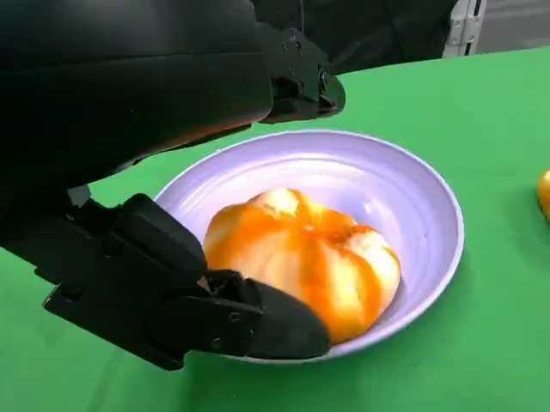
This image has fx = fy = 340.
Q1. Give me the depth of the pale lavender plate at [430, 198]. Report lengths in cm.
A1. About 22.9 cm.

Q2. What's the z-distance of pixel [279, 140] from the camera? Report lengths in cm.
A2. About 30.1 cm.

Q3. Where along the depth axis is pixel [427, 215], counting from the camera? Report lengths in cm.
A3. About 22.5 cm.

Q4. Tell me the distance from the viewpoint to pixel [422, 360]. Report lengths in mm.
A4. About 173 mm.

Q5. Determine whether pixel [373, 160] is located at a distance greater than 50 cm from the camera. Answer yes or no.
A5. No.

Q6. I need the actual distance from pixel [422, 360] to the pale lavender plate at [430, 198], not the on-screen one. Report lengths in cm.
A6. About 10.6 cm.

